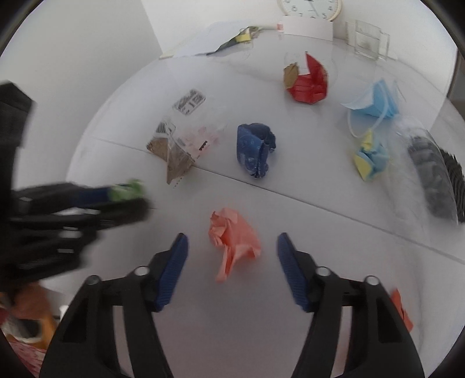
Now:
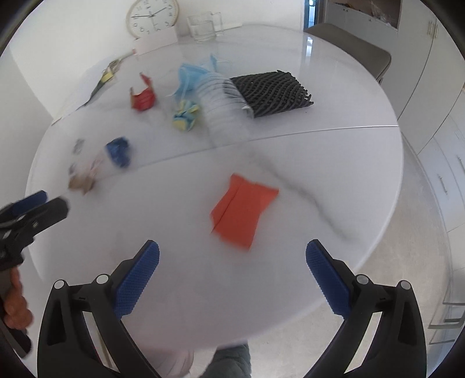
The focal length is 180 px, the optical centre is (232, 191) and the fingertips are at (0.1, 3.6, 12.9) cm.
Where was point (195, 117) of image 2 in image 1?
[382, 168]
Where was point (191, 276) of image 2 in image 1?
out of view
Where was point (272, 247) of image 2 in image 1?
out of view
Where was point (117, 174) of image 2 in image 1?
[241, 180]
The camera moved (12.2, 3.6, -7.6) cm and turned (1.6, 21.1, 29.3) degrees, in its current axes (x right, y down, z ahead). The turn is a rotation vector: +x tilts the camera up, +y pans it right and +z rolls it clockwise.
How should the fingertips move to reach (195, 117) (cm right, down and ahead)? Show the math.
Match in image 1: (382, 168)
Lens distortion: too large to triangulate
Depth ~ 25.5 cm
Right of the camera ~ -5.7 cm
Down from the camera ~ -11.4 cm
Offset = (right, down, depth) - fingertips = (-5.7, -11.4, 25.5) - (0.1, 3.6, 12.9) = (-5.8, -15.0, 12.6) cm
If I closed now, would that point be between the fingertips? no
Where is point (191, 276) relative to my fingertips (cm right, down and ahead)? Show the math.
Match in image 1: out of view, so can't triangulate
Depth ~ 16.8 cm
Right of the camera ~ -4.2 cm
Down from the camera ~ 8.8 cm
Offset = (right, down, depth) - fingertips = (-4.2, 8.8, 16.8) - (0.1, 3.6, 12.9) = (-4.3, 5.2, 3.9) cm
If I closed now, would that point be between the fingertips? no
